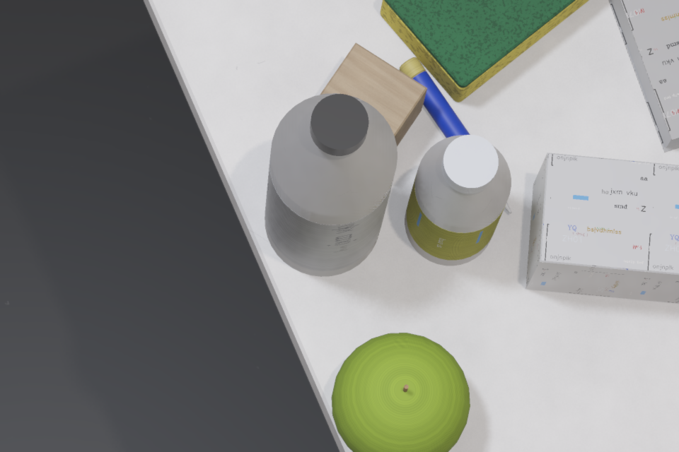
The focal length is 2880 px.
Query: In three-dimensional space, how far apart are the point at <30, 214> and the point at <587, 66>, in m? Use a full sentence.
Result: The real-world distance between the point at <30, 214> and the point at <587, 66> is approximately 0.94 metres.
Query: Let me know how far beyond the point at <587, 66> the point at <30, 214> sits along the viewing direction. (in m) Use a full sentence.
Result: Relative to the point at <587, 66>, the point at <30, 214> is further back by 0.84 metres.
Query: Find which of the point at <305, 390> and the point at <526, 269> lies farther from the camera. Use a full sentence.
Result: Looking at the point at <305, 390> and the point at <526, 269>, the one further back is the point at <305, 390>.
Query: Measure how much further back the point at <90, 51> is relative to the bottle at <457, 200>. (in m) Use a full sentence.
Result: Depth-wise, the point at <90, 51> exceeds the bottle at <457, 200> by 1.02 metres.
Query: distance from camera to the point at <465, 61>, in m? Use a full sentence.
Result: In camera coordinates, the point at <465, 61> has a depth of 1.68 metres.
Query: What depth would a depth sensor at the camera report for the point at <256, 234>, in m? Use a full sentence.
Result: The estimated depth of the point at <256, 234> from the camera is 1.69 metres.
Query: Give me the direct distance from the bottle at <457, 200> to the point at <465, 61>. (in m) Use a full sentence.
Result: The real-world distance between the bottle at <457, 200> and the point at <465, 61> is approximately 0.13 metres.
